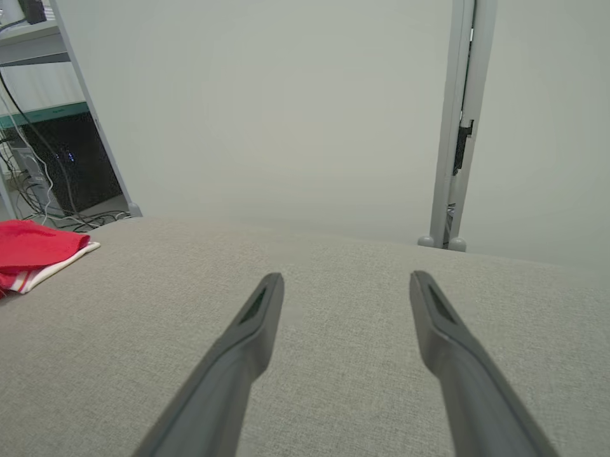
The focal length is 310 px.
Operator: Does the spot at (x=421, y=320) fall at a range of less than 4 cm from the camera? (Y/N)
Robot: N
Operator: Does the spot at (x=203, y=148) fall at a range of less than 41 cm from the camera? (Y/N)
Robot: N
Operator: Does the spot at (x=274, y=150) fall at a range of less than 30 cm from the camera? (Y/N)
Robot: N
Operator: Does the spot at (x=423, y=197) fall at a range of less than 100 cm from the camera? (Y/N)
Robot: Y
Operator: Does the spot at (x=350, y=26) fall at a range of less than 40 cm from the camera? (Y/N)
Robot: N
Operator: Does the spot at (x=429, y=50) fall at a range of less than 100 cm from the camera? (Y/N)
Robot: Y
